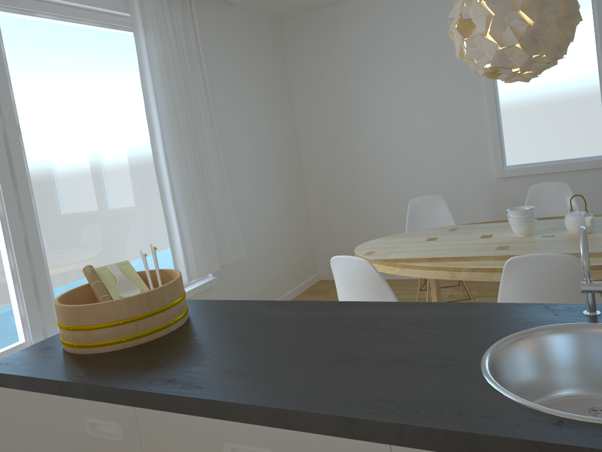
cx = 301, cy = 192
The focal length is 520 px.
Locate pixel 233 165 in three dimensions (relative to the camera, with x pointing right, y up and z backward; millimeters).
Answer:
(-562, 229, -4345)

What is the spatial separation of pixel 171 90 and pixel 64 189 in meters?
1.05

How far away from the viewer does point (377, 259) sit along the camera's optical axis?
9.71 ft

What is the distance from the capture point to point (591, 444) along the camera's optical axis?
73 centimetres

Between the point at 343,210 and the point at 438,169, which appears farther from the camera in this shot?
the point at 343,210

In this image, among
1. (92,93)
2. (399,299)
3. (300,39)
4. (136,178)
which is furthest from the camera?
(300,39)

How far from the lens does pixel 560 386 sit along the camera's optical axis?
112cm

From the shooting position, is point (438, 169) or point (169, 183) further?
point (438, 169)

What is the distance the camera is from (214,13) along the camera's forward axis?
430 cm

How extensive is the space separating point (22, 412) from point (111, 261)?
1.96 meters

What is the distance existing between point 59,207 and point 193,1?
1908mm

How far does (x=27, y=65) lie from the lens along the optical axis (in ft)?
9.49

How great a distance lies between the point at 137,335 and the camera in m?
1.44

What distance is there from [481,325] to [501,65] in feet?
5.84

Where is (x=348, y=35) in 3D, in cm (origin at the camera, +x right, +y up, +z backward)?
(46, 150, -495)

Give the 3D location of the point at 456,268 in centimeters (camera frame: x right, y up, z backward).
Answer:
(76, -37, -255)

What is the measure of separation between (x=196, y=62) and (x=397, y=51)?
188 centimetres

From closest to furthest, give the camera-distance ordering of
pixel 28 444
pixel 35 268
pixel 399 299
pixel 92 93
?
pixel 28 444 → pixel 35 268 → pixel 92 93 → pixel 399 299

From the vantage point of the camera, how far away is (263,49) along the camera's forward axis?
194 inches

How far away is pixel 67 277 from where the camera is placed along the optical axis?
2989 millimetres

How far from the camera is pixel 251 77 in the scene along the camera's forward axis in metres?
4.71

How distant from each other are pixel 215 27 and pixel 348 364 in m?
3.71

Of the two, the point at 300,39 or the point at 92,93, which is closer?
the point at 92,93
